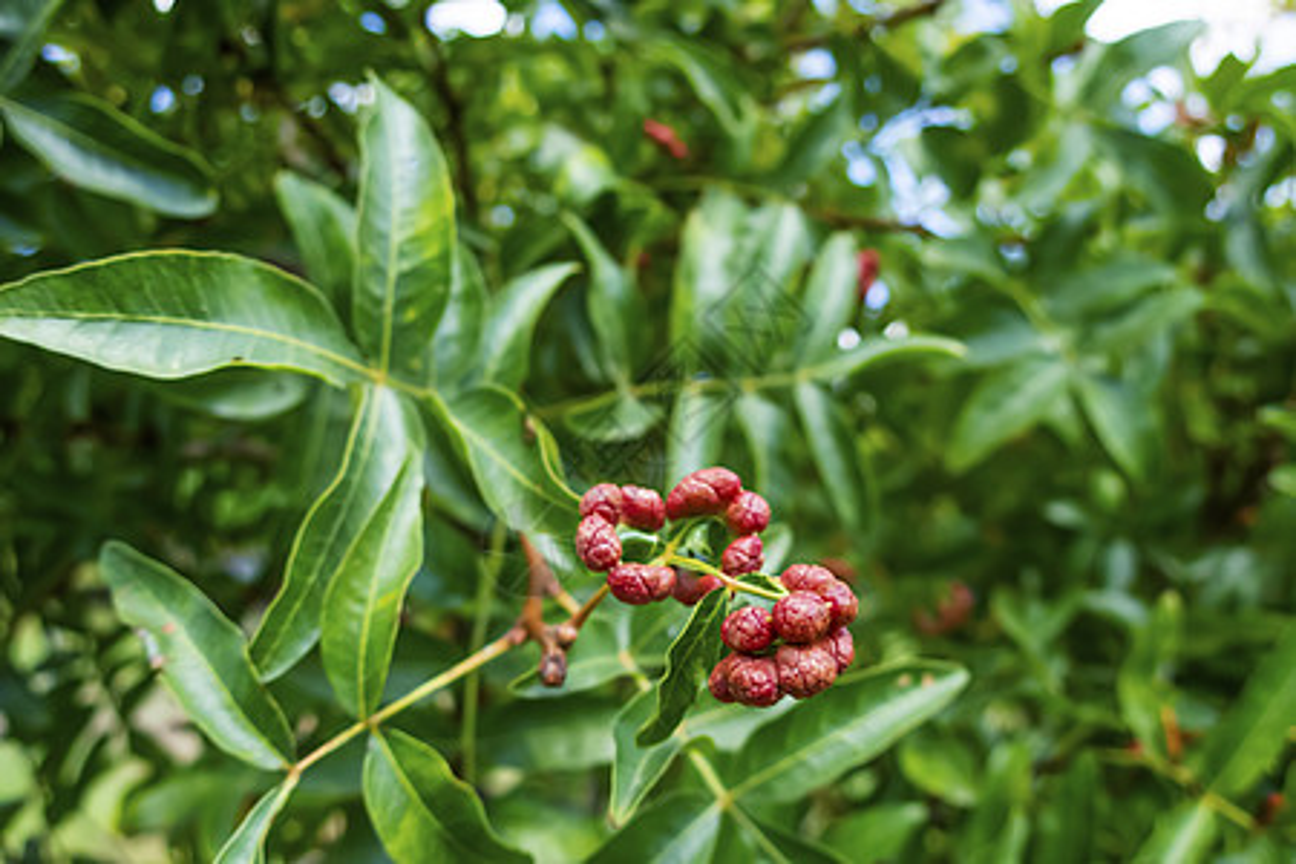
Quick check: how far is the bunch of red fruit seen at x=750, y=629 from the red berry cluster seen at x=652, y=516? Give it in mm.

Around 30 mm.

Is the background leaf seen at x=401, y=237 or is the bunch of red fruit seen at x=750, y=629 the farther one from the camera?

That's the background leaf.

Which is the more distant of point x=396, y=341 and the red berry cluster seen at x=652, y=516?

Point x=396, y=341, I'd say.

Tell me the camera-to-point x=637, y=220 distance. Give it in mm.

Depth: 431 mm.

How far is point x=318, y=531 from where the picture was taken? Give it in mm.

304 mm or so.

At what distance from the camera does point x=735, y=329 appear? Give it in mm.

It's about 400 mm away.

